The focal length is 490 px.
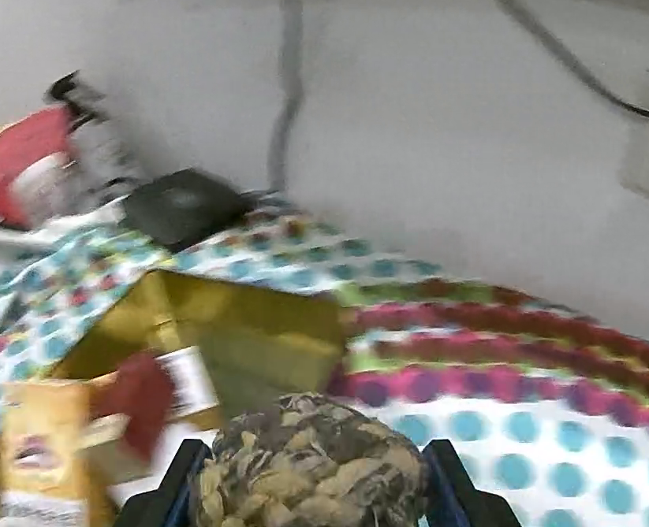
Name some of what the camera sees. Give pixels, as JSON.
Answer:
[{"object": "round braided rope ball", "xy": [310, 513]}]

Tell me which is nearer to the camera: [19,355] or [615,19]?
[615,19]

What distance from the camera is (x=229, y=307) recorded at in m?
0.321

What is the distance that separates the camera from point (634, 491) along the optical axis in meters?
0.217

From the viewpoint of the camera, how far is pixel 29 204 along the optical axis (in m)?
0.458

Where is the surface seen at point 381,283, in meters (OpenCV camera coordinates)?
(0.045, 0.015, 0.386)

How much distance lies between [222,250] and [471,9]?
28.7 cm

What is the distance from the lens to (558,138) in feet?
0.986

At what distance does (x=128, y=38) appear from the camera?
0.481 m

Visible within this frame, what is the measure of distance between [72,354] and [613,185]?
36.7cm

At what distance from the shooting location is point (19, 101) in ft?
2.272

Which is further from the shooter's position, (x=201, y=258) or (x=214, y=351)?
(x=201, y=258)

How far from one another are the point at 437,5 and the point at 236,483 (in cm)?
32.7

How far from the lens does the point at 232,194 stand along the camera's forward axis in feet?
1.581

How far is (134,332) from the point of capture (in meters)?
0.314

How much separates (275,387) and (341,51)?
259mm

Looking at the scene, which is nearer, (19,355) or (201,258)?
(19,355)

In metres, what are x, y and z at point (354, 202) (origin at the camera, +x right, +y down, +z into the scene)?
(0.027, -0.054, 0.431)
